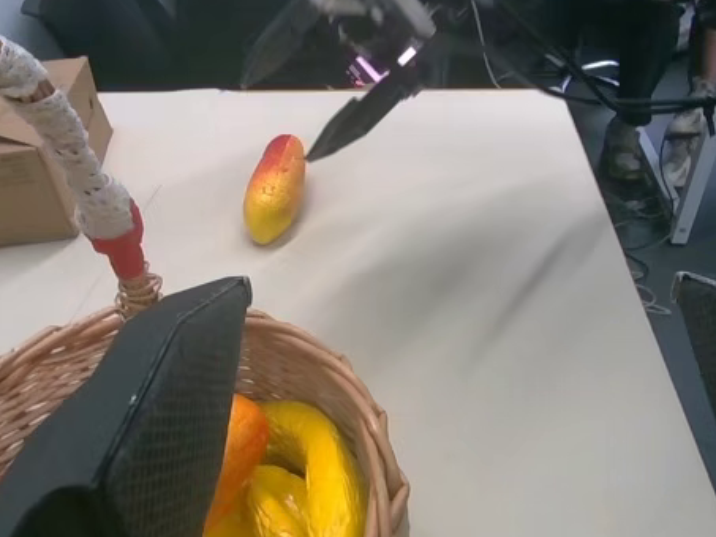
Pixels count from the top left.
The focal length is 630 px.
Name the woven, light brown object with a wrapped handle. a wicker basket
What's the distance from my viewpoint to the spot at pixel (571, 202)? 522 mm
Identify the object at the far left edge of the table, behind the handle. a cardboard box
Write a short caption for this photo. Robot grippers work at a white table with a basket of fruit and a red and yellow mango.
